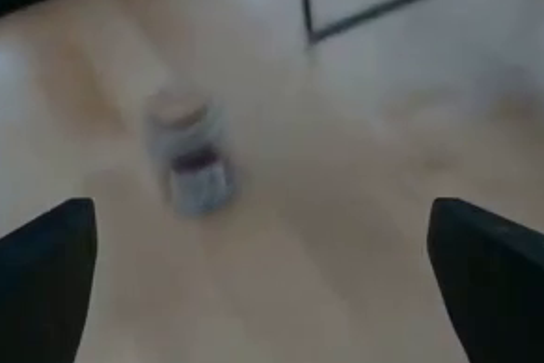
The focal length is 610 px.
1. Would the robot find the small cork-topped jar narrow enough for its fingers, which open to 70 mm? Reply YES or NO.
YES.
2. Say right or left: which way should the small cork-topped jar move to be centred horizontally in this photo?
Right.
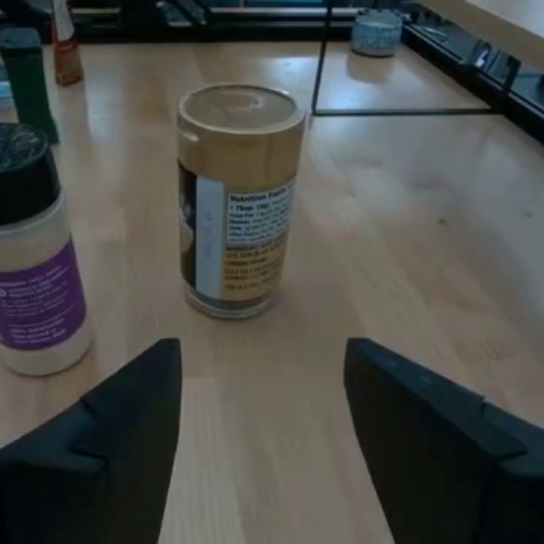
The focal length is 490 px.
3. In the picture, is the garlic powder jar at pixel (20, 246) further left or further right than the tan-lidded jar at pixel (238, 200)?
Left.
